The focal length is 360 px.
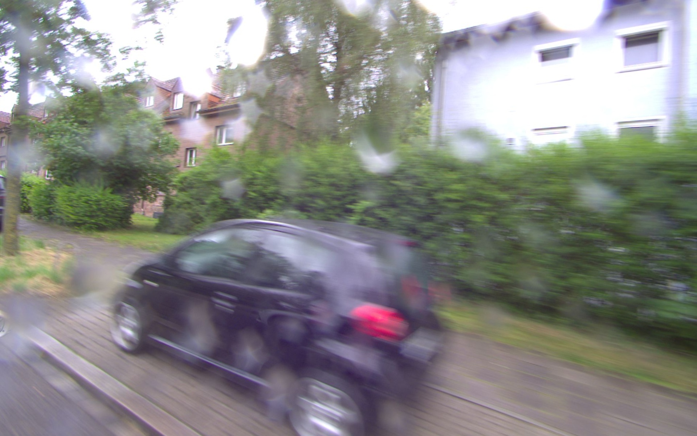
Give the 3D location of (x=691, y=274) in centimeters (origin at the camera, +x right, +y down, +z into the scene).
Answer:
(468, 62, 492)

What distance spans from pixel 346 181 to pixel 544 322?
4.69 m

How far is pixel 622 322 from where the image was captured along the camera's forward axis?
5.76 metres

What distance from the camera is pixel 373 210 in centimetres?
790

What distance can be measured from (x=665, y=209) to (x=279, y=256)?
17.6 ft

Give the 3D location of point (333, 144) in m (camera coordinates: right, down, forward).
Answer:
(-0.43, -2.09, 9.31)

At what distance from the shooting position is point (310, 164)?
8370 millimetres

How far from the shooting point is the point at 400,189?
745cm

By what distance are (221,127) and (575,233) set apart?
19.5 meters

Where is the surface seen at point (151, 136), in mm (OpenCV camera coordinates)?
(-7305, -3235, 13150)

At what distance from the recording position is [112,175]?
13.0 meters

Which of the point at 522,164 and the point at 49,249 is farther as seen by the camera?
the point at 49,249

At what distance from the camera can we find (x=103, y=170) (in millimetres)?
12892

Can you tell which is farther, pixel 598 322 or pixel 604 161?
pixel 598 322

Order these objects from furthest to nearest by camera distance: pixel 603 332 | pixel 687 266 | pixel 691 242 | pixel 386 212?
pixel 386 212 → pixel 603 332 → pixel 691 242 → pixel 687 266

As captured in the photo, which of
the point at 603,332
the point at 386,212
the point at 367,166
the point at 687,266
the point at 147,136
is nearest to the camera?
the point at 687,266

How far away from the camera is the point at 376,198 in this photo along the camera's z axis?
7.96m

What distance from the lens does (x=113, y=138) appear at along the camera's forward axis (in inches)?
475

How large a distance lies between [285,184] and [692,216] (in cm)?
755

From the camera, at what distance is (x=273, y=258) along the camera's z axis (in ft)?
8.75

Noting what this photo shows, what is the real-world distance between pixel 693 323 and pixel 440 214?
391 centimetres

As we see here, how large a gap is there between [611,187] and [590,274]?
1369 mm

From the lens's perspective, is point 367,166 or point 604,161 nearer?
point 604,161
